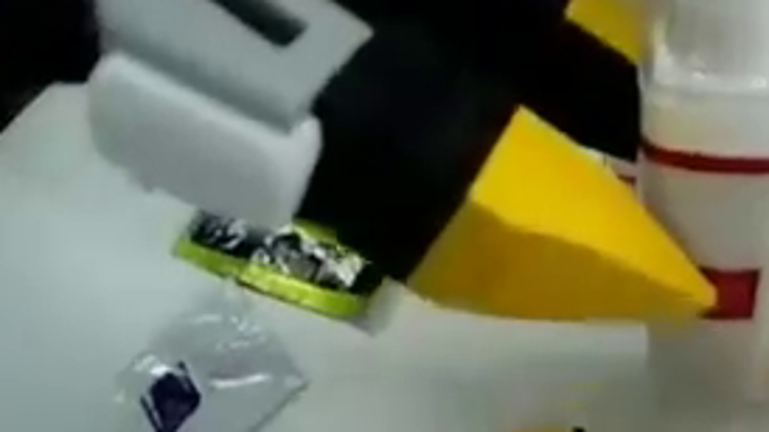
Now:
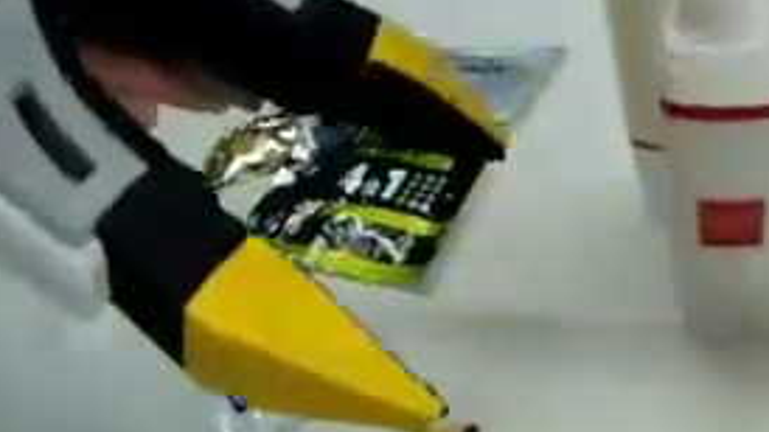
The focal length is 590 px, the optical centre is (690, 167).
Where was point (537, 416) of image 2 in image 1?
out of view
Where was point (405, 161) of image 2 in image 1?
hidden
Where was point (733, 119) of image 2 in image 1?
[742, 171]
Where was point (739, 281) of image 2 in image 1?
[727, 352]
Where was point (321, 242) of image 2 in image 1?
[261, 257]
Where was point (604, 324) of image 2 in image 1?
[567, 380]
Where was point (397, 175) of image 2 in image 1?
hidden
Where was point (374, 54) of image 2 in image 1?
moved
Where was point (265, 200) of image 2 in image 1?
hidden
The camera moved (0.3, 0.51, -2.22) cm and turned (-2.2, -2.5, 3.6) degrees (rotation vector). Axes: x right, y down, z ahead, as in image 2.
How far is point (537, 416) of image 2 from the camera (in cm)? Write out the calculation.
Same point in image 1: out of view, so can't triangulate
Depth ≈ 14.7 cm
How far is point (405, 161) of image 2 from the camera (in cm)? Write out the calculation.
Same point in image 1: hidden, so can't triangulate
Depth ≈ 22.9 cm
